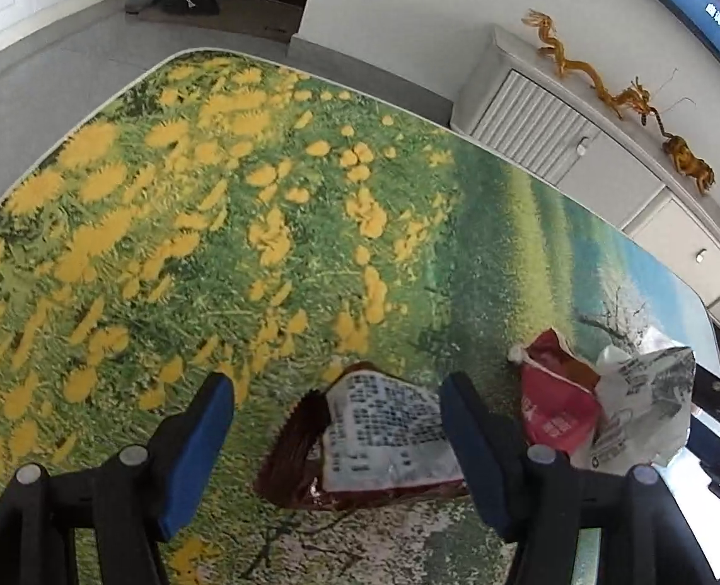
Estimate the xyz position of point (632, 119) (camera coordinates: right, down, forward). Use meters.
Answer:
(0.862, -0.522, 0.897)

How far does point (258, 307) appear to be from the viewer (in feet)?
0.503

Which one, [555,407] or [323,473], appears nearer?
[323,473]

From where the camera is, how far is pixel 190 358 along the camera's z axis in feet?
0.437

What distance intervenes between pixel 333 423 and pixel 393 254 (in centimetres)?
10.1

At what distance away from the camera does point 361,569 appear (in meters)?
0.111

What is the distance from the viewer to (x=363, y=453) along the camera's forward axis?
10.4 cm

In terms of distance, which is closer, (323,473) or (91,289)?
(323,473)

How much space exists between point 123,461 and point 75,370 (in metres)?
0.072

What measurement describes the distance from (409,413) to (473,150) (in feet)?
0.734

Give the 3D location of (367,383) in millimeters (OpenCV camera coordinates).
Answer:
(3, 29, 121)

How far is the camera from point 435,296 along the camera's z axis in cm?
18.5

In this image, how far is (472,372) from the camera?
0.169 metres

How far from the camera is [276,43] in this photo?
1235mm

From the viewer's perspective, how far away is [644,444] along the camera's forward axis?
118 mm

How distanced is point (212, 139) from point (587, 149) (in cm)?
100.7

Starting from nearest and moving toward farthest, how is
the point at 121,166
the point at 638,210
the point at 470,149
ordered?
1. the point at 121,166
2. the point at 470,149
3. the point at 638,210
